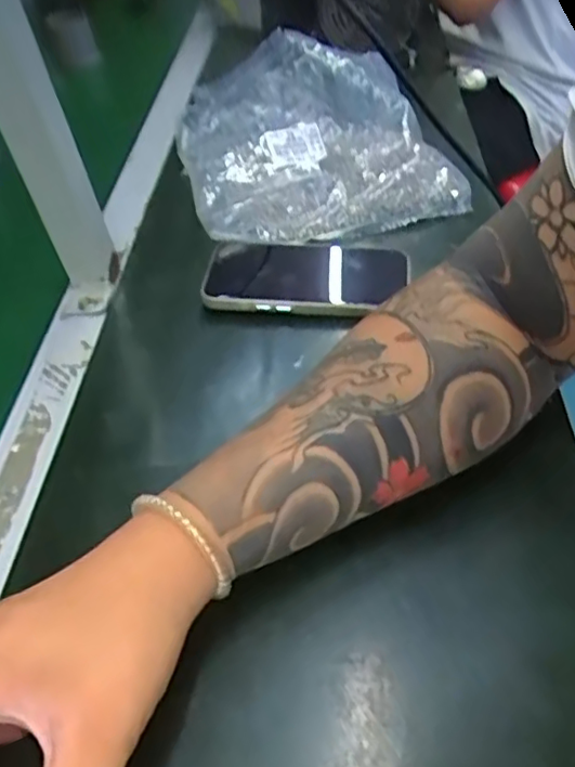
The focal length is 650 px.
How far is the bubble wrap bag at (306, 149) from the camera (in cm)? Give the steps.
Opposite edges: (186, 174), (463, 174)
Actual size across the line of sight ≈ 24.6 cm
Size in the image = 463 − 186 = 277 px
Depth = focal length × actual size ÷ size in the image = 650 × 24.6 ÷ 277 = 57.7 cm
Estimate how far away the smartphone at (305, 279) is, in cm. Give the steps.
Opposite edges: (204, 279), (408, 281)
Actual size across the line of sight ≈ 15.2 cm
Size in the image = √((408 − 204)² + (281 − 279)²) = 204 px
Depth = focal length × actual size ÷ size in the image = 650 × 15.2 ÷ 204 = 48.4 cm
